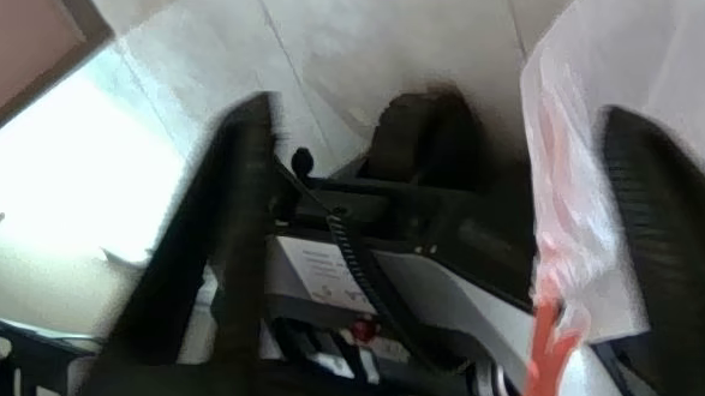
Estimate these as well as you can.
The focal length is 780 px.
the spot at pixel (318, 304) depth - 30.3 in
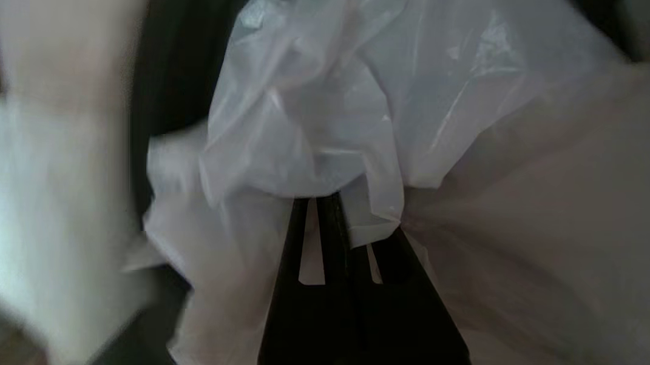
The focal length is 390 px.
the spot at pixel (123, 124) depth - 18.6 in
